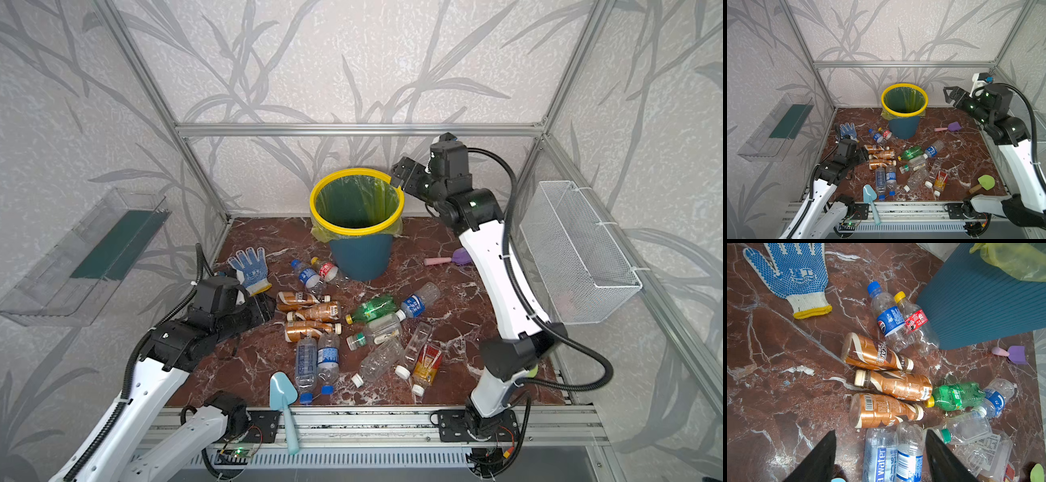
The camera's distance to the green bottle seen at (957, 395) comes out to 33.5 centimeters.
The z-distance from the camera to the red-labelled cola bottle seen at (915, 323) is 31.8 centimeters.
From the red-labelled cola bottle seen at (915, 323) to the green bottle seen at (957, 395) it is 19.4 centimeters.
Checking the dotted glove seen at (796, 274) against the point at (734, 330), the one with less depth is the point at (734, 330).
